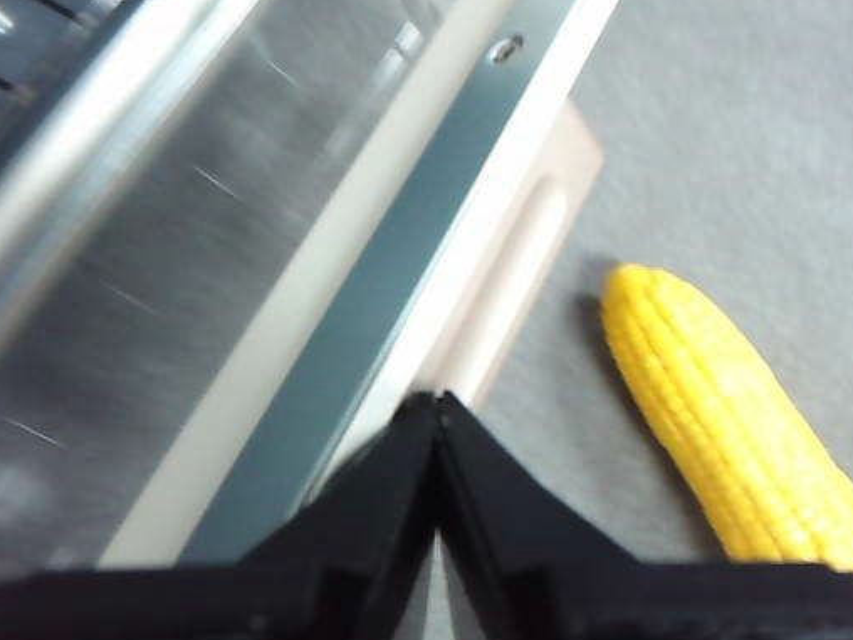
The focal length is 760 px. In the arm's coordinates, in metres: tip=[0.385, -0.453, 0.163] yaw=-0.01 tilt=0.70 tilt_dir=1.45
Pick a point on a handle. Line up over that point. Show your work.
Handle: pixel (514, 281)
Going straight down, the gripper lands at: (400, 492)
Gap right in the picture ≈ 0.017 m
Gap up in the picture ≈ 0.033 m
Picture right, in the arm's axes = (cos(yaw), sin(yaw)) = (cos(-0.01), sin(-0.01)) = (1.000, -0.010)
Picture up, in the arm's axes = (-sin(yaw), cos(yaw)) = (0.010, 1.000)
Move = gap right × picture right + gap up × picture up = 0.017 × (1.000, -0.010) + 0.033 × (0.010, 1.000) = (0.017, 0.033) m
Target = tip + move = (0.385, -0.453) + (0.017, 0.033) = (0.402, -0.420) m
Distance to move = √(0.017² + 0.033²) = 0.037 m
Lined up already (within 0.02 m)? 0.037 ≥ 0.02, so no
